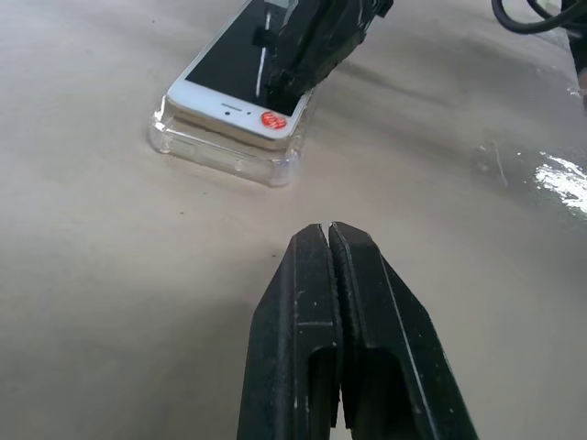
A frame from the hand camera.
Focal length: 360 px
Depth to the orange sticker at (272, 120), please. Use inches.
5.8 in.
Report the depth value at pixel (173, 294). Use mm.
104 mm.
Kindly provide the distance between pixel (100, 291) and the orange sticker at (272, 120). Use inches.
3.5 in.
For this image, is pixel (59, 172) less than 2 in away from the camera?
No.
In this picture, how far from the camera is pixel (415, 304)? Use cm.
6.5 cm.
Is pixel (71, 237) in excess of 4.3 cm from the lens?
Yes.
